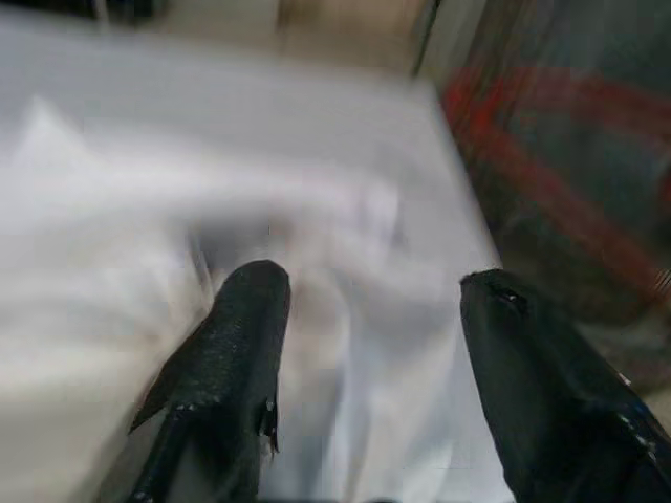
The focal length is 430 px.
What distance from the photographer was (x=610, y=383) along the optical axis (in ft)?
0.21

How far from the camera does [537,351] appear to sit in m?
0.07

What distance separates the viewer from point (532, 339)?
0.07m

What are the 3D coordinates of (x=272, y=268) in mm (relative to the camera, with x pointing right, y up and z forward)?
(-14, -4, 93)

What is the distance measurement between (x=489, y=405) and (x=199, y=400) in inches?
2.37

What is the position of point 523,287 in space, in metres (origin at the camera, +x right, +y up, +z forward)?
(0.037, -0.007, 0.083)

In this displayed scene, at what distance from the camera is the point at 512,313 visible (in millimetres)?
77

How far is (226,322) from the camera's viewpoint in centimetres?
6.9

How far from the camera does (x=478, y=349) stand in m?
0.09

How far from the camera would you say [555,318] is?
0.242 ft

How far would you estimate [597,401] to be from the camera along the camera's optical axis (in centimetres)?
6.0

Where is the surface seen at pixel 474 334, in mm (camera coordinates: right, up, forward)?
(31, -18, 93)

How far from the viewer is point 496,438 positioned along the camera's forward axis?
8.5 centimetres
